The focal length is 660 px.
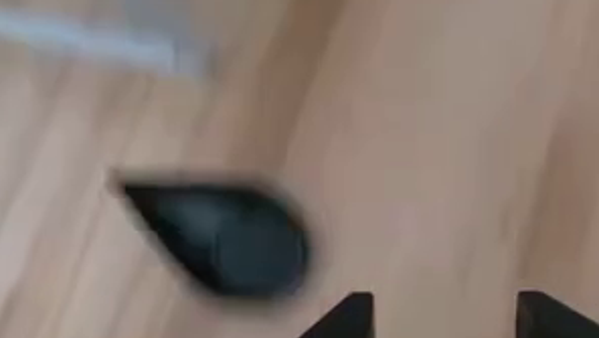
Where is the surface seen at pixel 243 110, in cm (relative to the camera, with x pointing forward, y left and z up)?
(31.4, 2.5, 2.7)

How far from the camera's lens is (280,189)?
0.289m

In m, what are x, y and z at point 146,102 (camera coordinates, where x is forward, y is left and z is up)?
(0.341, 0.074, 0.032)

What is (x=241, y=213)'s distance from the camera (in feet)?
0.886

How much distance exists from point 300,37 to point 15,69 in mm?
174

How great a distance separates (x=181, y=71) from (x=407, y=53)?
11.6cm

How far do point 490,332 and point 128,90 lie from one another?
0.718ft

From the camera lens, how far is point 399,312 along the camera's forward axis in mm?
246

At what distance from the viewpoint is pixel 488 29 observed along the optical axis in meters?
0.276

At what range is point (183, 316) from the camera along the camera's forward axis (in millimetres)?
286

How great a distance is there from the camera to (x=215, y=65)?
0.331 m

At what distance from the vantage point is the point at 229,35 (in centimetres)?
33.5

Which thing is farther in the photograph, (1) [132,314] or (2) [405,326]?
(1) [132,314]

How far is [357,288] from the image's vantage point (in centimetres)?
25.7

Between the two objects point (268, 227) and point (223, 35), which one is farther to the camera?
point (223, 35)

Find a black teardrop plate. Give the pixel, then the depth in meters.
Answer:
[219, 233], 0.270 meters

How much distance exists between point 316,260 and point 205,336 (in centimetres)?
5.7

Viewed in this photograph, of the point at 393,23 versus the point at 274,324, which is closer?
the point at 274,324
